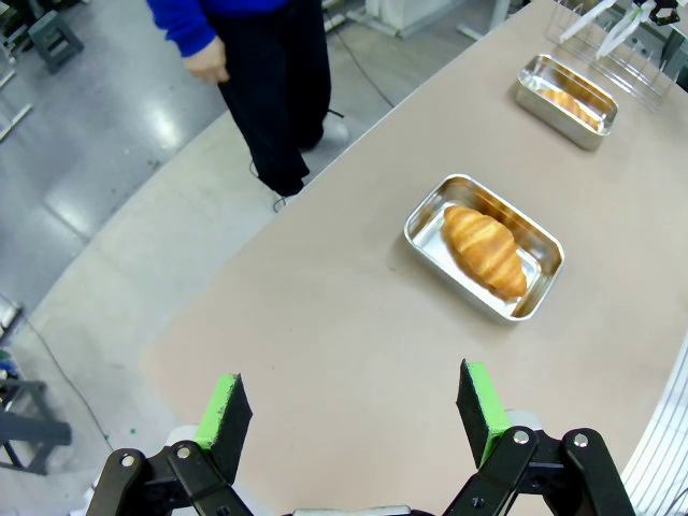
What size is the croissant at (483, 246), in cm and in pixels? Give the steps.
Actual span ~ 14.4 cm
Endpoints: (443, 211), (526, 285)
Apparent span = sqrt((526 - 443)**2 + (285 - 211)**2) = 111 px
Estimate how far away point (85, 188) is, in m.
1.700
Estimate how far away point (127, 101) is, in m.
1.925
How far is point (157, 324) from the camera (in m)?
1.423
